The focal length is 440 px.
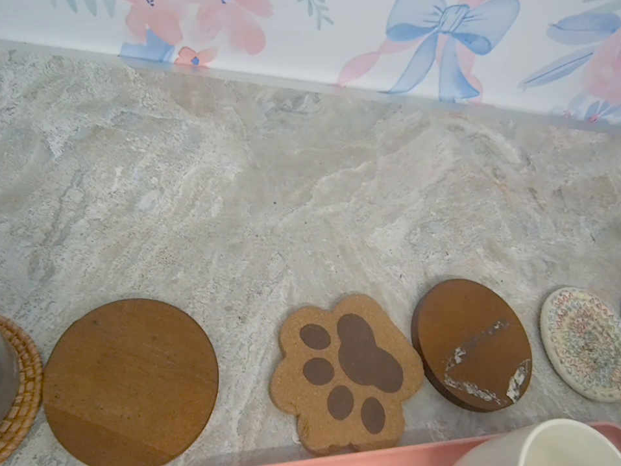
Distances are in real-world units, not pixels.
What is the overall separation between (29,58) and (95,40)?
0.06 meters

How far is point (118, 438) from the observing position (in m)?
0.25

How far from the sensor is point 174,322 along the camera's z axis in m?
0.30

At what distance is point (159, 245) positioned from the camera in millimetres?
333

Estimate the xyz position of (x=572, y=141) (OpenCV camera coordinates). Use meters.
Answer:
(0.316, -0.101, 0.556)

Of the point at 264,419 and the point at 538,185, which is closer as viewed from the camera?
the point at 264,419

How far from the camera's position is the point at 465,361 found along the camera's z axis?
1.133ft

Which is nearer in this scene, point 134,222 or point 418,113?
point 134,222

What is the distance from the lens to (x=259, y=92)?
44.7 cm

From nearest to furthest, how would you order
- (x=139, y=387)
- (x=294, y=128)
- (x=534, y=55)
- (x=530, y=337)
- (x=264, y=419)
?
(x=139, y=387) < (x=264, y=419) < (x=530, y=337) < (x=294, y=128) < (x=534, y=55)

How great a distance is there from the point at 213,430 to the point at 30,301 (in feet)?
0.49

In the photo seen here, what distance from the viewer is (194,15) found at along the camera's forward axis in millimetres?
428

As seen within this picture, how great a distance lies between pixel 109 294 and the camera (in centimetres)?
30.4

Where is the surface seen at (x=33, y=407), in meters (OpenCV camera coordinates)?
(-0.170, 0.100, 0.252)

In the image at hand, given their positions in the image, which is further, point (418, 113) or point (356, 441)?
point (418, 113)

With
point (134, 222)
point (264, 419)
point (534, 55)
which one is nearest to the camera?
point (264, 419)

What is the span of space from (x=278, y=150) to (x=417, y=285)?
0.17 meters

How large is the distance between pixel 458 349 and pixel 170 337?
223 mm

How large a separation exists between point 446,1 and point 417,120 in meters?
0.11

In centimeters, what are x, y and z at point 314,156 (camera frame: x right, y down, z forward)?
(0.2, -6.6, 42.4)

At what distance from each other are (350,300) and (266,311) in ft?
0.23

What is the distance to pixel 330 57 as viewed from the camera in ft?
1.60

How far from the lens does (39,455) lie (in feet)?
0.80
